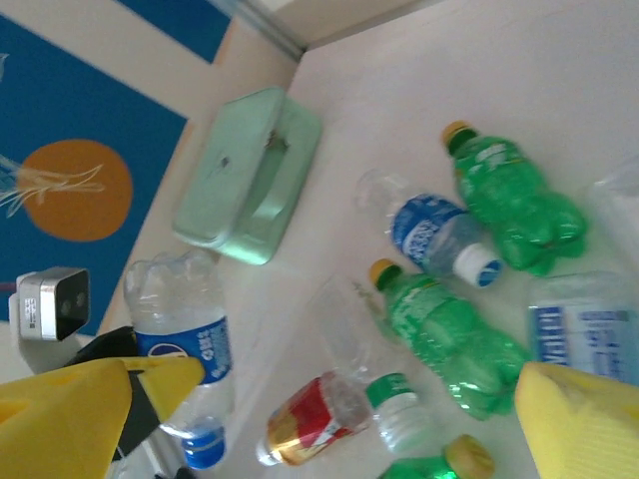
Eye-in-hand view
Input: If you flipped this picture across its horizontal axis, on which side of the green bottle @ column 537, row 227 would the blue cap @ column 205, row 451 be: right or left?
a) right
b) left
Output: b) left
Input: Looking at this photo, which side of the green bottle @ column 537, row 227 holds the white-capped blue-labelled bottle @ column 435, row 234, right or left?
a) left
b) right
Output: a) left
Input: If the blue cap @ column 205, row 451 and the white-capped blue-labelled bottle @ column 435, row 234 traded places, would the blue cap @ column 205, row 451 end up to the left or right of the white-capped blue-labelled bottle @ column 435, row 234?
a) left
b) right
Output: b) right
